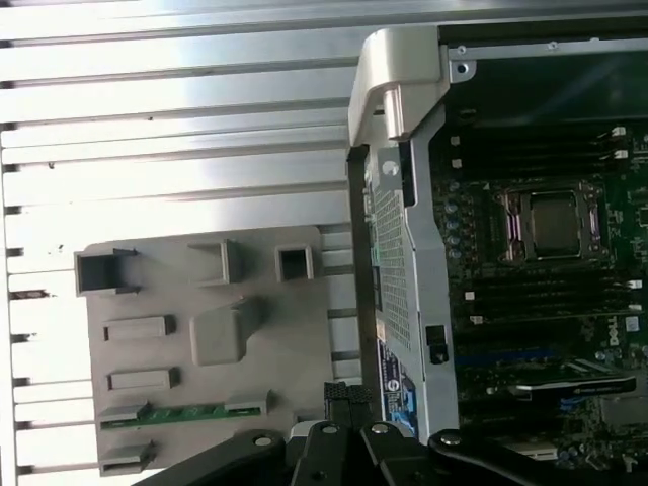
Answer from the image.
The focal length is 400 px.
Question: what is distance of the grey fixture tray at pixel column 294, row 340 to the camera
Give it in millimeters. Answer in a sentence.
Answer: The range from the camera to the grey fixture tray at pixel column 294, row 340 is 365 mm.

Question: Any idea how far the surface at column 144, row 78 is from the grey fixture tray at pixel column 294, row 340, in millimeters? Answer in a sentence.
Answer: The vector from the surface at column 144, row 78 to the grey fixture tray at pixel column 294, row 340 has a length of 285 mm.

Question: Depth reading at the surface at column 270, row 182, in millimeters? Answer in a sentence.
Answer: Looking through the camera, the surface at column 270, row 182 is about 376 mm away.

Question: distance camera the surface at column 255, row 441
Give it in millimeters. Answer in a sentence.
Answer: Seen from the camera, the surface at column 255, row 441 lies at a depth of 99 mm.

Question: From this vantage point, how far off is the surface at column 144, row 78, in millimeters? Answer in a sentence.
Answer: The z-distance from the camera to the surface at column 144, row 78 is 378 mm.

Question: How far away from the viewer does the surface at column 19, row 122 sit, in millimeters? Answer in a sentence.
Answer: Along the camera's viewing axis, the surface at column 19, row 122 is 375 mm out.

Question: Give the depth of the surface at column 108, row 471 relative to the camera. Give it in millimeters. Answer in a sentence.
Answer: The distance between the lens and the surface at column 108, row 471 is 334 mm.

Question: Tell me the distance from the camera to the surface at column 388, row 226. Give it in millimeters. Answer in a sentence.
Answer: The surface at column 388, row 226 has a depth from the camera of 274 mm.

